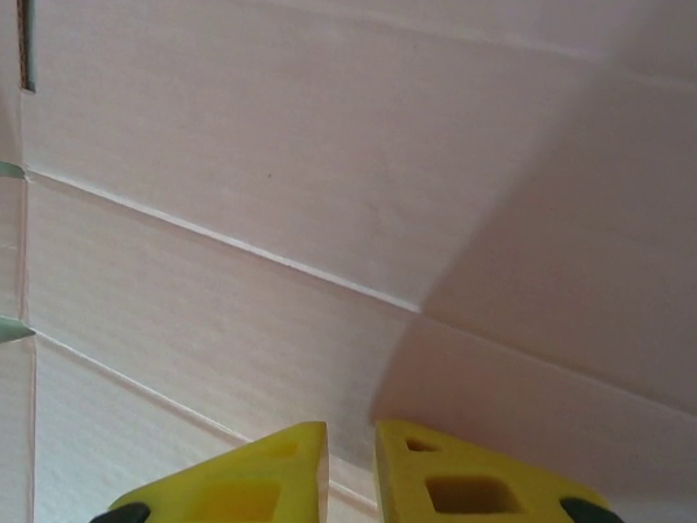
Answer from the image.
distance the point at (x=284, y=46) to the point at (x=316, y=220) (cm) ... 2.9
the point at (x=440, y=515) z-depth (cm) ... 6.1
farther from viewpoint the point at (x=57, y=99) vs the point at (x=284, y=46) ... point at (x=57, y=99)
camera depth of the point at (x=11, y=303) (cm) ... 12.7
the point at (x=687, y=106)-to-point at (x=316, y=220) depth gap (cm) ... 2.4
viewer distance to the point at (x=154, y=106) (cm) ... 9.6
